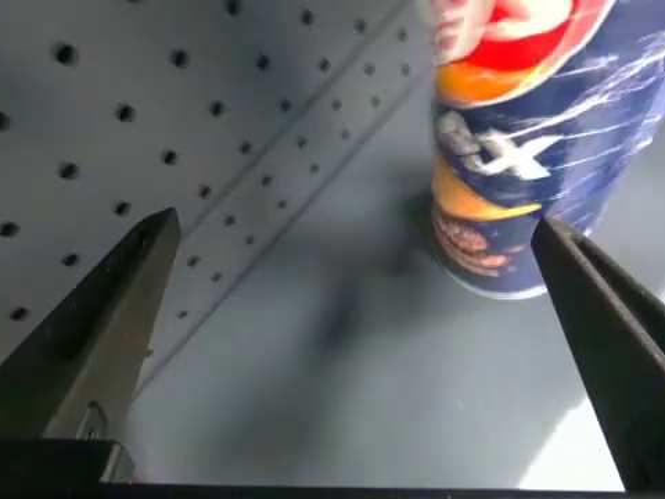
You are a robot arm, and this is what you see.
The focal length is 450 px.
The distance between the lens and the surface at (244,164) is 19.0 centimetres.
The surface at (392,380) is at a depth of 20.3 centimetres.
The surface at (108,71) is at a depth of 12.8 centimetres.
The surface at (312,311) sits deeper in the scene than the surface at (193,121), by 6.3 centimetres.
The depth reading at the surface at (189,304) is 21.6 centimetres.
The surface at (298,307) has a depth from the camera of 22.5 centimetres.
